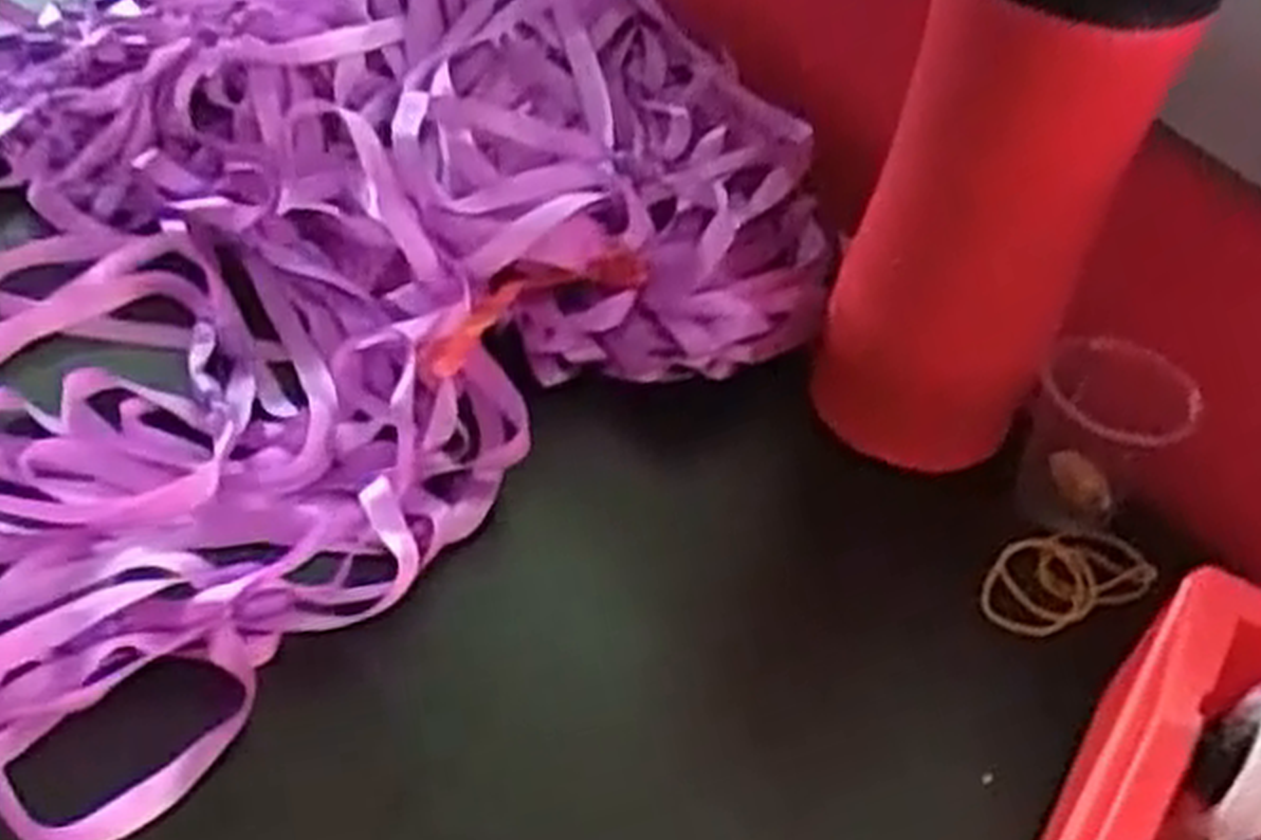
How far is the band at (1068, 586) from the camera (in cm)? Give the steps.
Endpoints: (981, 615), (1140, 550)
Actual size ≈ 5.6 cm
Apparent size = √((1140 - 981)² + (615 - 550)²) = 172 px
Focal length ≈ 1440 px
Depth = focal length · actual size / apparent size = 1440 · 5.6 / 172 = 46.9 cm
